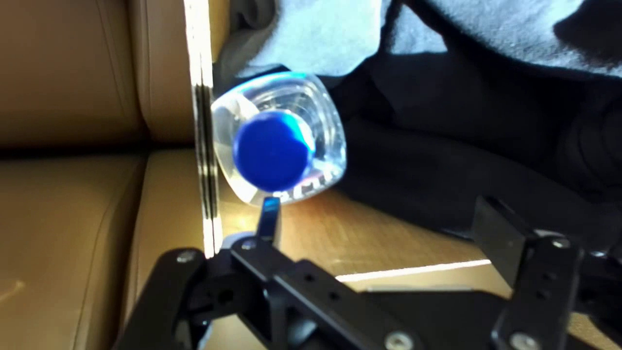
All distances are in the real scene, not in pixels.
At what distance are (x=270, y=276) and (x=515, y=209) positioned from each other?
8.20 inches

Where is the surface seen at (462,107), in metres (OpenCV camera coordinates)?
(0.101, -0.047, 0.242)

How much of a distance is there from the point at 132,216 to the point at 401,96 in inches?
9.86

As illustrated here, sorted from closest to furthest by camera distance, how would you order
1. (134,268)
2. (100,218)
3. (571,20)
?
(571,20) → (134,268) → (100,218)

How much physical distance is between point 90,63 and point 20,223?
17.7 cm

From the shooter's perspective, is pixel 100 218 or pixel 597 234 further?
pixel 100 218

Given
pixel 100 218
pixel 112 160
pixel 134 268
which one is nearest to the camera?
pixel 134 268

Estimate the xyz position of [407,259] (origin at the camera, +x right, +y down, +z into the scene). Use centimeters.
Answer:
(6.0, 5.3, 22.6)

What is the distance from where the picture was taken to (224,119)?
16.1cm

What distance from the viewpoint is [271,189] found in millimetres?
150

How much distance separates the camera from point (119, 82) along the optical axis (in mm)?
385

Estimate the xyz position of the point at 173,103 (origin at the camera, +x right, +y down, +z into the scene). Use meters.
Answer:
(-0.161, -0.083, 0.410)

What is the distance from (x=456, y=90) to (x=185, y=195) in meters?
0.251

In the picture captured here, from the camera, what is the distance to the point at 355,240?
23.8 centimetres

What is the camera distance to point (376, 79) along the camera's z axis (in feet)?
0.773

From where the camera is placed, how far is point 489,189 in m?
0.243

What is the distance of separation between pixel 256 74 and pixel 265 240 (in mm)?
97

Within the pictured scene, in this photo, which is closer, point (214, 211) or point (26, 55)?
point (214, 211)

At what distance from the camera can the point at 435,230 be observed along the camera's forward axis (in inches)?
10.16

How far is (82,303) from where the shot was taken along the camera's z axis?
229 millimetres

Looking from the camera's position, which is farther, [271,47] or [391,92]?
[391,92]

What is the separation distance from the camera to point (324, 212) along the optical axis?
26.1cm

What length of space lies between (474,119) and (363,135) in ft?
0.247
